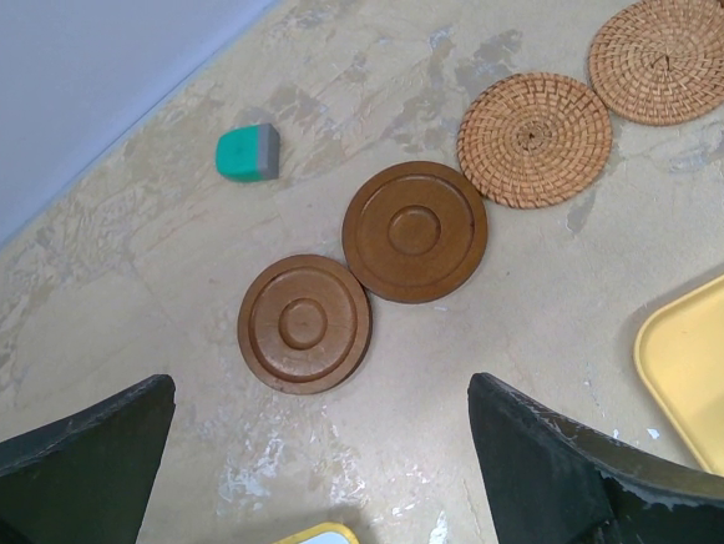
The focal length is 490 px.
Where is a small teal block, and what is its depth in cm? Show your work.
Position in the image: (247, 152)
Opposite edges: (216, 152), (278, 152)
Apparent size = 278 − 216 = 62 px
Physical size ≈ 5.4 cm
Distance = focal length × physical size / apparent size = 490 × 5.4 / 62 = 42.7 cm
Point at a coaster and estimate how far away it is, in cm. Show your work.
Position in the image: (416, 221)
Opposite edges: (343, 232), (486, 232)
Apparent size = 486 − 343 = 143 px
Physical size ≈ 10.8 cm
Distance = focal length × physical size / apparent size = 490 × 10.8 / 143 = 37.0 cm
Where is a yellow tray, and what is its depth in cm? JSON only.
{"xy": [687, 343], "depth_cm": 30.5}
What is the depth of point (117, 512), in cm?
11.1
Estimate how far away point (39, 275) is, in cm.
48.1
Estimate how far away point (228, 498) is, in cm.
38.0
